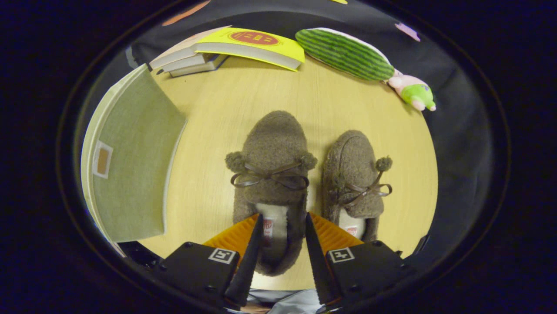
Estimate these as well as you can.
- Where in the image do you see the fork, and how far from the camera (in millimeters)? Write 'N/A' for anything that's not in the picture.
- N/A
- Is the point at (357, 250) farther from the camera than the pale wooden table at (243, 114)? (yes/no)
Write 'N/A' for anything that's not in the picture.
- No.
